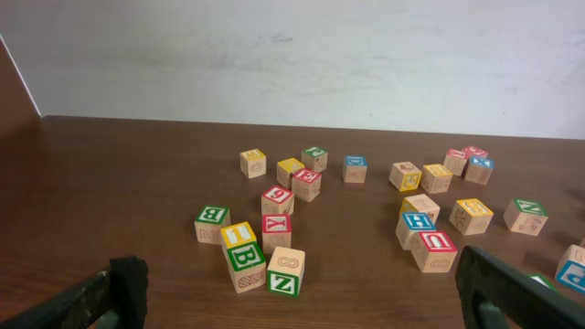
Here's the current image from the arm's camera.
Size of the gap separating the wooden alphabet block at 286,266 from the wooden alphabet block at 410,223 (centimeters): 12.2
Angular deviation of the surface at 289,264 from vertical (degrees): 89
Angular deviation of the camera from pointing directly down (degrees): 60
